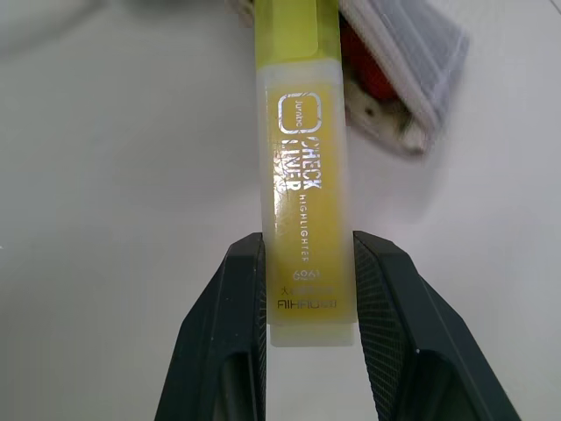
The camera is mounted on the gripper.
direct distance the point at (286, 237)–the chunky translucent pale-yellow highlighter @ (302, 175)	17mm.
estimated depth of the chunky translucent pale-yellow highlighter @ (302, 175)	91mm.
the point at (429, 316) distance from viewpoint	62mm.
measured depth of the point at (312, 303)	89mm.
Euclidean the point at (343, 309)–the point at (444, 189)	127mm.
camera-to-point at (333, 65) distance	95mm.
the point at (343, 309) range from camera	89mm.
depth of the point at (286, 237)	90mm.
